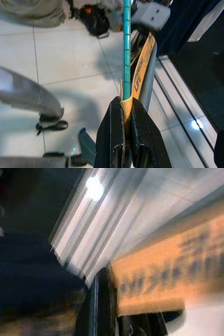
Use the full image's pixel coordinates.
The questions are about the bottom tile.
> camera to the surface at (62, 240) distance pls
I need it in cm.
99.7 centimetres
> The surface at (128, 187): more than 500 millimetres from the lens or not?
Yes
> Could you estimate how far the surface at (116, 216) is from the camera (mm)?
859 millimetres
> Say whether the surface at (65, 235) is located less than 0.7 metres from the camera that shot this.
No
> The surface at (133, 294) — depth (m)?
0.071 metres
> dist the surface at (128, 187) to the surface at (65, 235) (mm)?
375 millimetres
